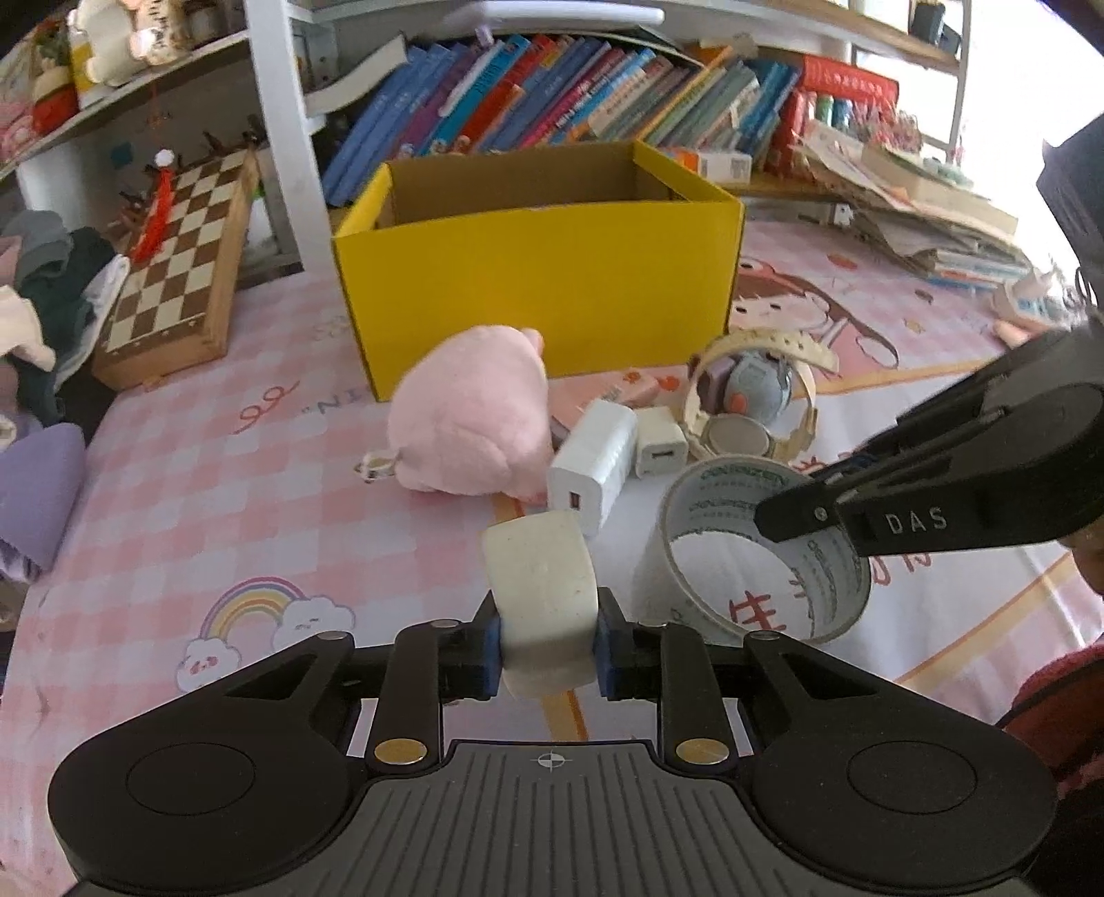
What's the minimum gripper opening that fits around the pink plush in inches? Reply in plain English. The real width of the pink plush is roughly 2.9 inches.
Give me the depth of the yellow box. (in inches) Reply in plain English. The distance between the lens and the yellow box is 10.7 inches.
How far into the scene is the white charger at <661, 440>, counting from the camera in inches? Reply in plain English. The range from the camera to the white charger at <661, 440> is 10.3 inches.
